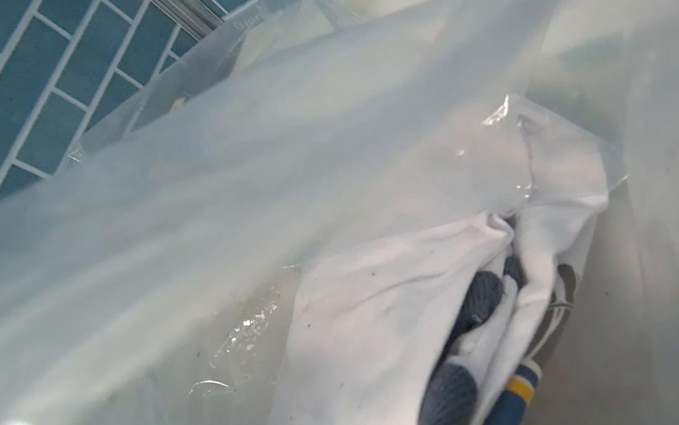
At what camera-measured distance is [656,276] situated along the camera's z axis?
140 mm

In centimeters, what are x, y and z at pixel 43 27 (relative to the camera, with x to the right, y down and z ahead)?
(-32.8, -18.8, 60.0)

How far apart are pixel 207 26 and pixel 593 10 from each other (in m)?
0.586

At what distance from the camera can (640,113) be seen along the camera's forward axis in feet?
0.580

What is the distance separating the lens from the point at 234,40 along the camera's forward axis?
62.6 cm

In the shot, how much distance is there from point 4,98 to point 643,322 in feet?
2.168

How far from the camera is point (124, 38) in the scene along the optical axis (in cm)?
65.1

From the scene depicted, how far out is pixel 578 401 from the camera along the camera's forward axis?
13.9 cm

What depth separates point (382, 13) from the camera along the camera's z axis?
39.5 centimetres

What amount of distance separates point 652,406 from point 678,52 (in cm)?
15.1

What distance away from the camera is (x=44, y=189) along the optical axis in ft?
1.732

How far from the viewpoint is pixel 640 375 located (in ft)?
0.421

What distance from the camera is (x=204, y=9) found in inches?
26.93

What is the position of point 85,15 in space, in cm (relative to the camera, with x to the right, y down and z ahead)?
(-29.6, -21.4, 62.7)

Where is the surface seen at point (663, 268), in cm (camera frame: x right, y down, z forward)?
(12.5, 1.9, 14.0)
